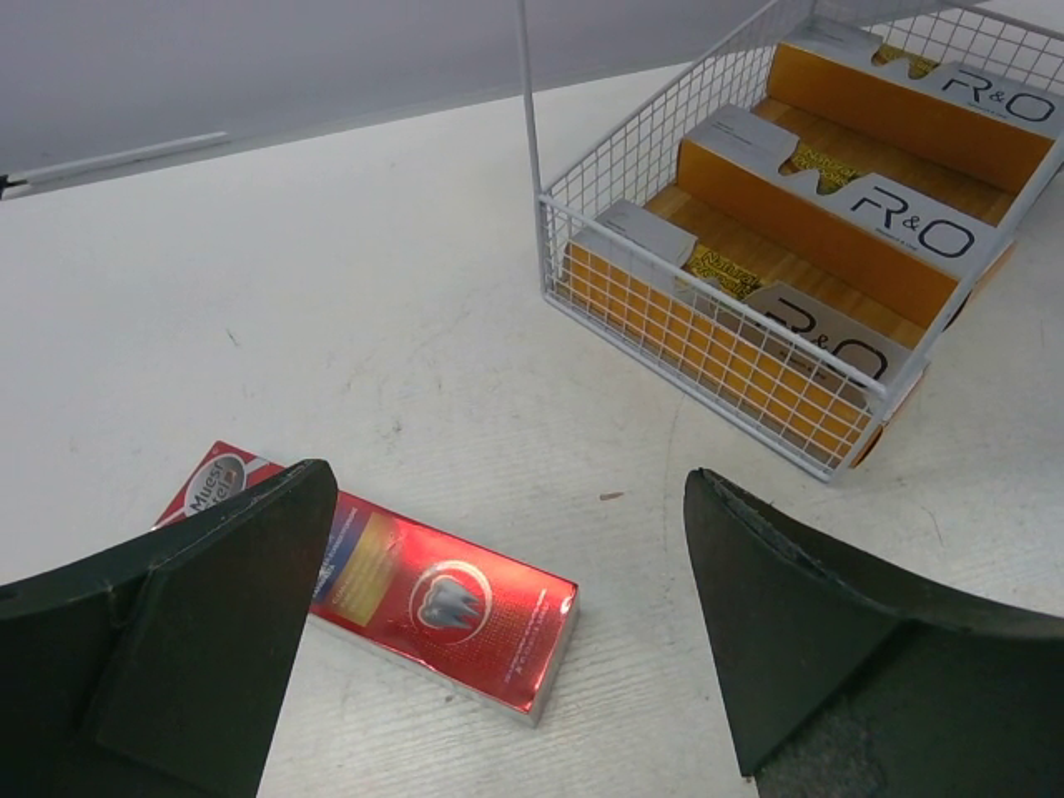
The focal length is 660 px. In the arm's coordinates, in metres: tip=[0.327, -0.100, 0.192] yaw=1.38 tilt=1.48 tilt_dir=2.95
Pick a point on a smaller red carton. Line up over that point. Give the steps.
Smaller red carton: pixel (486, 622)
Where the gripper would land: (541, 638)
Offset right in the image ≈ -0.022 m
Offset up in the image ≈ 0.007 m
Image right, in the arm's axes = (cos(yaw), sin(yaw)) = (cos(1.38), sin(1.38)) = (0.190, 0.982)
Image up, in the arm's axes = (-sin(yaw), cos(yaw)) = (-0.982, 0.190)
Move = offset right · image right + offset up · image up = -0.022 · (0.190, 0.982) + 0.007 · (-0.982, 0.190) = (-0.011, -0.020) m
Target = tip + move = (0.327, -0.100) + (-0.011, -0.020) = (0.316, -0.120) m
Distance to move = √((-0.011)² + (-0.020)²) = 0.023 m
Lined up before moving (within 0.02 m)? 0.023 ≥ 0.02, so no
